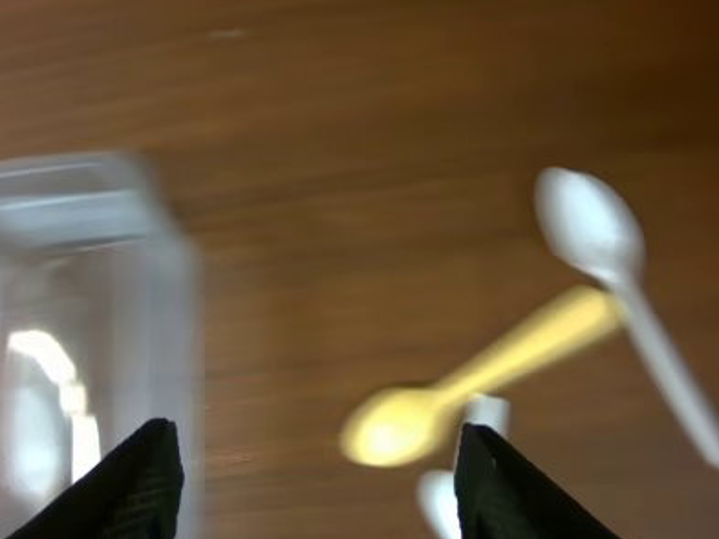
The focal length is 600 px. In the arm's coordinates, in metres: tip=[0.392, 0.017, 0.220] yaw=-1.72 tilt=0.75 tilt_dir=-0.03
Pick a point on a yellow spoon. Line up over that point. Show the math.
Yellow spoon: pixel (397, 426)
Where the gripper would land: (365, 434)
Offset right in the image ≈ 0.017 m
Offset up in the image ≈ 0.005 m
Image right, in the arm's axes = (cos(yaw), sin(yaw)) = (cos(-1.72), sin(-1.72)) = (-0.149, -0.989)
Image up, in the arm's axes = (-sin(yaw), cos(yaw)) = (0.989, -0.149)
Move = offset right * image right + offset up * image up = 0.017 * (-0.149, -0.989) + 0.005 * (0.989, -0.149) = (0.002, -0.018) m
New position = tip + move = (0.392, 0.017) + (0.002, -0.018) = (0.394, -0.001) m
Distance to move = sqrt(0.002^2 + (-0.018)^2) = 0.018 m
Already lined up (within 0.02 m)? 0.018 < 0.02, so yes
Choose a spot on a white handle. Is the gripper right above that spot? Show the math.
White handle: pixel (677, 386)
Where the gripper would land: (365, 434)
Offset right in the image ≈ 0.159 m
Offset up in the image ≈ 0.025 m
Image right, in the arm's axes = (cos(yaw), sin(yaw)) = (cos(-1.72), sin(-1.72)) = (-0.149, -0.989)
Image up, in the arm's axes = (-sin(yaw), cos(yaw)) = (0.989, -0.149)
Move = offset right * image right + offset up * image up = 0.159 * (-0.149, -0.989) + 0.025 * (0.989, -0.149) = (0.001, -0.161) m
New position = tip + move = (0.392, 0.017) + (0.001, -0.161) = (0.393, -0.144) m
Distance to move = sqrt(0.001^2 + (-0.161)^2) = 0.161 m
Lined up (within 0.02 m)? 0.161 >= 0.02, so no
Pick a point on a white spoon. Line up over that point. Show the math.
White spoon: pixel (584, 214)
Where the gripper would land: (365, 434)
Offset right in the image ≈ 0.120 m
Offset up in the image ≈ 0.114 m
Image right, in the arm's axes = (cos(yaw), sin(yaw)) = (cos(-1.72), sin(-1.72)) = (-0.149, -0.989)
Image up, in the arm's axes = (-sin(yaw), cos(yaw)) = (0.989, -0.149)
Move = offset right * image right + offset up * image up = 0.120 * (-0.149, -0.989) + 0.114 * (0.989, -0.149) = (0.095, -0.136) m
New position = tip + move = (0.392, 0.017) + (0.095, -0.136) = (0.487, -0.119) m
Distance to move = sqrt(0.095^2 + (-0.136)^2) = 0.166 m
Already lined up (within 0.02 m)? 0.166 >= 0.02, so no
